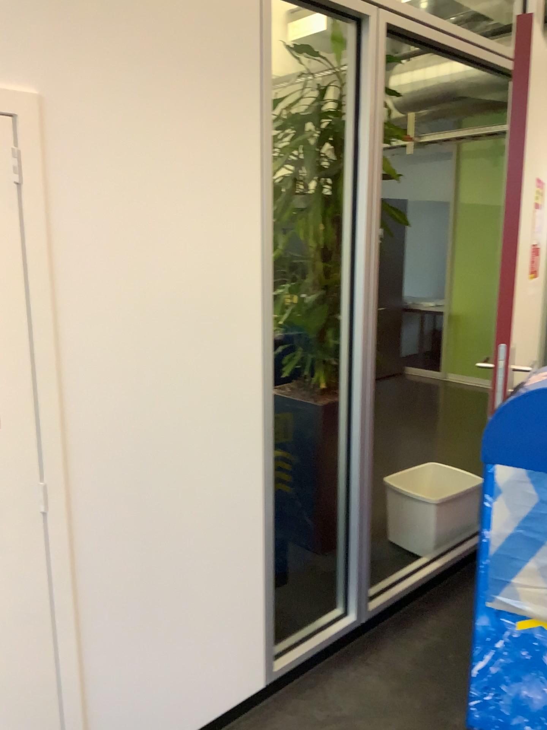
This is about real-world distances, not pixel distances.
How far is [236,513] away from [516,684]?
0.93 meters

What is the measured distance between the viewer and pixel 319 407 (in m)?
2.72

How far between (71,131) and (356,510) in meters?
1.51

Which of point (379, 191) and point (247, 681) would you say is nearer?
point (247, 681)

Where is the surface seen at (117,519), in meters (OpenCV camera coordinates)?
(-0.37, 0.39, 1.46)

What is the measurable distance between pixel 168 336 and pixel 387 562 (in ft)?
5.58

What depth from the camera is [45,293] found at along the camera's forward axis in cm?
126

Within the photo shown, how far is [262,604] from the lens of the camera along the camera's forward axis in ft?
6.08

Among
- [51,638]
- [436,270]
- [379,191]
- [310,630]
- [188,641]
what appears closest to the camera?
[51,638]

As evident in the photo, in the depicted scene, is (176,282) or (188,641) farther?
(188,641)

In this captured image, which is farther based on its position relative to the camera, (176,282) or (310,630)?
(310,630)

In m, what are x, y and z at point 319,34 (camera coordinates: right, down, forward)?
(0.19, -1.29, 2.44)

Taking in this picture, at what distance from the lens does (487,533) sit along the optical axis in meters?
1.70

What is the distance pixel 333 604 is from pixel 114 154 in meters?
1.88

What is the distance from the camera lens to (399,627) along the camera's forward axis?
7.57 feet

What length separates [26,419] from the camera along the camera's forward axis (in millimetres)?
1271

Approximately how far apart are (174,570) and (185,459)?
0.30 meters

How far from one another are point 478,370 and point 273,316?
1043mm

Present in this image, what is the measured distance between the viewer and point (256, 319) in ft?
5.49

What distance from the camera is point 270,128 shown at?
1.82 m

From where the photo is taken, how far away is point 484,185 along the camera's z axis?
269 cm

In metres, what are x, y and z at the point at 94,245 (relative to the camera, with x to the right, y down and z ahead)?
(-0.39, -0.24, 1.33)

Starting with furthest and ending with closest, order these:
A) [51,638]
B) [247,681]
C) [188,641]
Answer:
[247,681] → [188,641] → [51,638]
